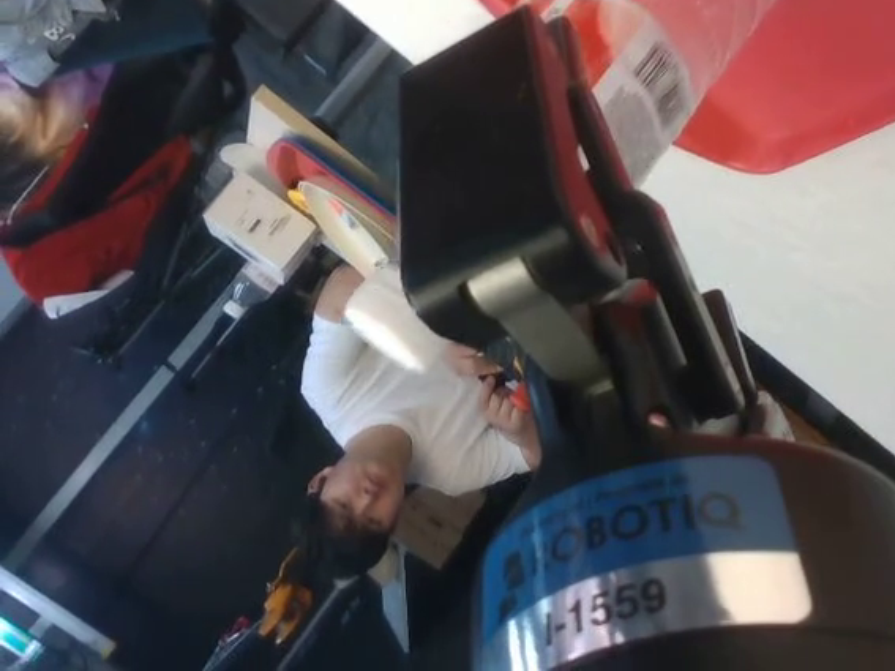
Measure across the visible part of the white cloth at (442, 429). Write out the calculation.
Physical size ≈ 51.7 cm
Opposite edges: (303, 371), (527, 465)
Apparent size = √((527 - 303)² + (465 - 371)²) = 243 px
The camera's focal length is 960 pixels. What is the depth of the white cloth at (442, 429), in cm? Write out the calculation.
Depth = focal length × physical size / apparent size = 960 × 51.7 / 243 = 204.2 cm
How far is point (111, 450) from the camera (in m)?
4.207
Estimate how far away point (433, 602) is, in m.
3.536
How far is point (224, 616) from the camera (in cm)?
437.7
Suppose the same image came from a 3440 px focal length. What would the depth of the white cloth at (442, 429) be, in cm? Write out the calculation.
Depth = focal length × physical size / apparent size = 3440 × 51.7 / 243 = 731.9 cm
